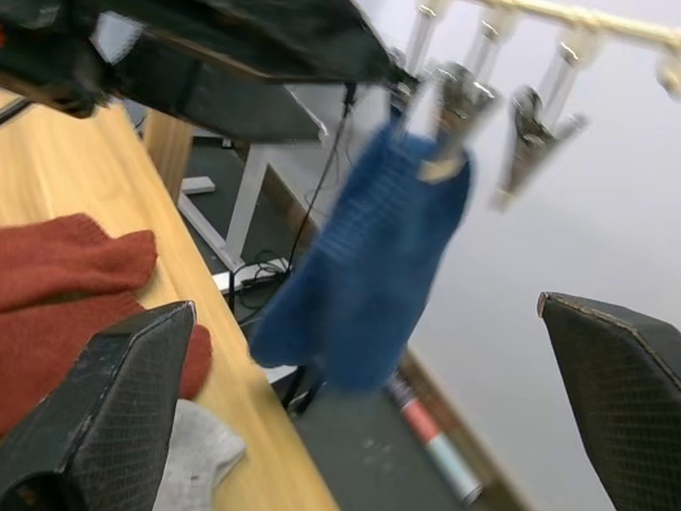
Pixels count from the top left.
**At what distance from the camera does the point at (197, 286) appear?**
Roughly 367 millimeters

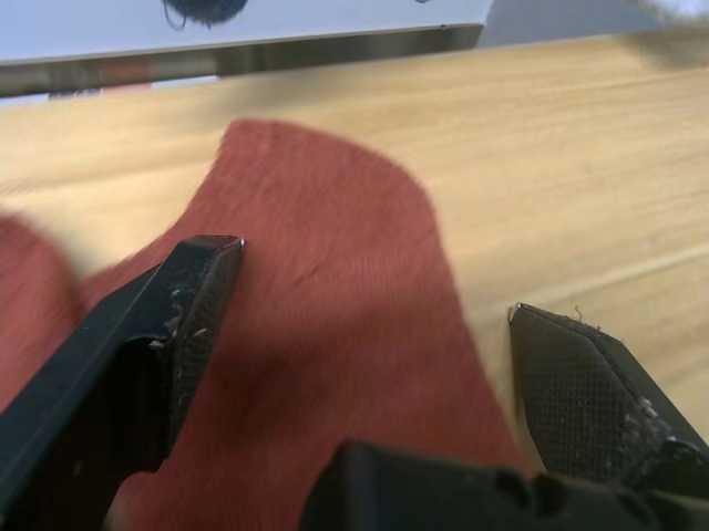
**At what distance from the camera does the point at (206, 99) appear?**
Roughly 135 millimeters

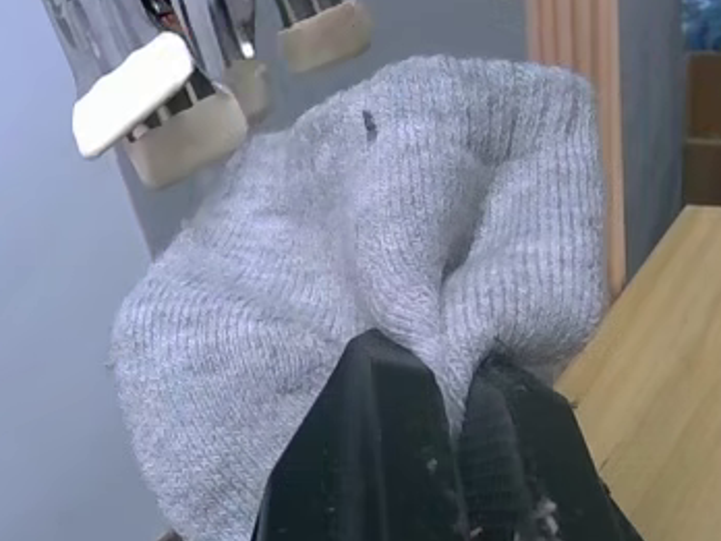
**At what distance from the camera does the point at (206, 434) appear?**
Roughly 105 millimeters

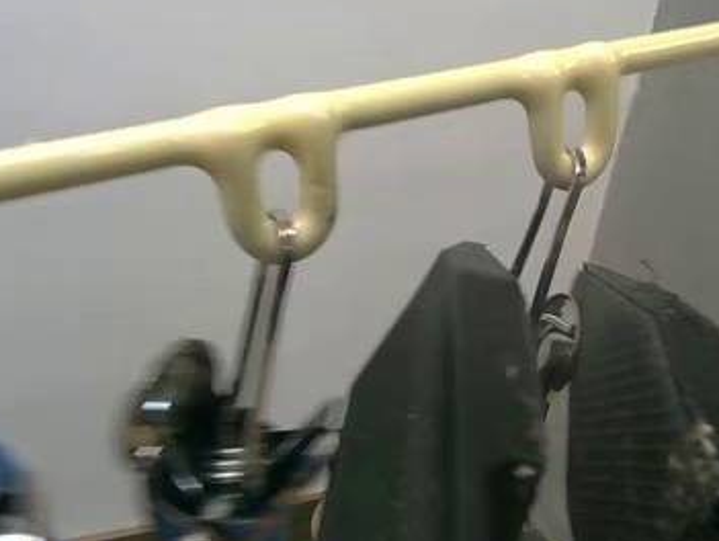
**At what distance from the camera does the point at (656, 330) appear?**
Roughly 77 millimeters

